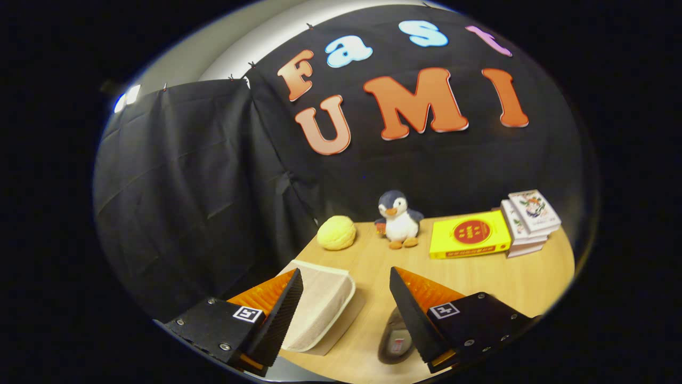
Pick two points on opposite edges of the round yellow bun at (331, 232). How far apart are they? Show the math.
Physical size ≈ 15.0 cm
Edge pixels: (317, 232), (355, 232)
Size in pixels = 355 - 317 = 38 px
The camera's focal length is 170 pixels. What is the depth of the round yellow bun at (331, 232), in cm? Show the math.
Depth = focal length × physical size / size in pixels = 170 × 15.0 / 38 = 67.1 cm
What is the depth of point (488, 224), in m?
0.436
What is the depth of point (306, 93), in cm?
73.4
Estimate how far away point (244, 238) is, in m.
0.815
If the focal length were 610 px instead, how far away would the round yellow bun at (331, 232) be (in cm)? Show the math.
Depth = focal length × physical size / size in pixels = 610 × 15.0 / 38 = 240.8 cm
